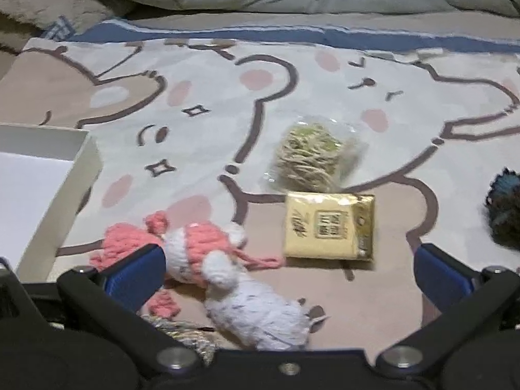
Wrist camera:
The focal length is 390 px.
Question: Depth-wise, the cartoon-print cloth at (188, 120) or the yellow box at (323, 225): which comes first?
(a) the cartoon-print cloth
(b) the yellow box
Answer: b

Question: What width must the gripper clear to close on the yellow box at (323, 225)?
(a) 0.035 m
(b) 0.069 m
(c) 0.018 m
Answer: b

